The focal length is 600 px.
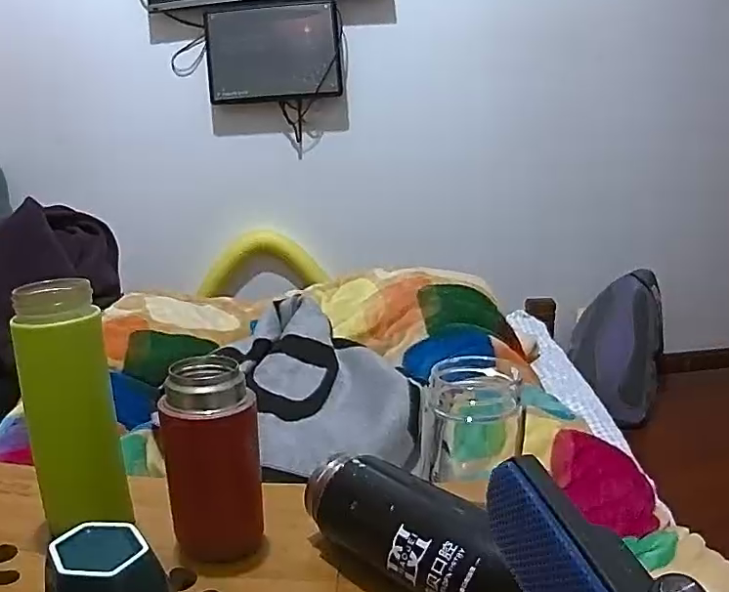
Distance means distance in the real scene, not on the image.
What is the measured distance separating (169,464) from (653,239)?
198.5 cm

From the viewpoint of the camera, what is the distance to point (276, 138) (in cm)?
182.4

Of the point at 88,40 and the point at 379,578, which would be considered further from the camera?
the point at 88,40

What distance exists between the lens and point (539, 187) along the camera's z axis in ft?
6.192

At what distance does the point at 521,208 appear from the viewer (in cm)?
190.4

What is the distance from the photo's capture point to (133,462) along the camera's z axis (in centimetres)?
65.2

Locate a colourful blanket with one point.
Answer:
(388, 349)

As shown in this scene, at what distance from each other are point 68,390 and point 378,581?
229 mm

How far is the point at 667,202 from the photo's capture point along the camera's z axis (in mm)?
1913

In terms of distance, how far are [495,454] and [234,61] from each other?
5.294 ft

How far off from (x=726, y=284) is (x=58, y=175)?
2.445 m

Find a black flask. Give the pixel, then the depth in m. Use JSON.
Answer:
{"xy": [437, 564], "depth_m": 0.294}

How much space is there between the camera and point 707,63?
1.788 m

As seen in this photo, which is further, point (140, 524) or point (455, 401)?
point (140, 524)

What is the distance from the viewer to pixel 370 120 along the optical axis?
1.818 metres

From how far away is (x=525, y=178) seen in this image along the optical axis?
1.879 meters

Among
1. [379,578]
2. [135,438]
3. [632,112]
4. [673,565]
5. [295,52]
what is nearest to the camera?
[379,578]

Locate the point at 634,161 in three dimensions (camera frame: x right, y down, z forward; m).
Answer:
(0.935, -0.439, 1.873)

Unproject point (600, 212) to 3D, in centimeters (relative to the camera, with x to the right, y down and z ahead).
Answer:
(80.4, -27.1, 191.5)
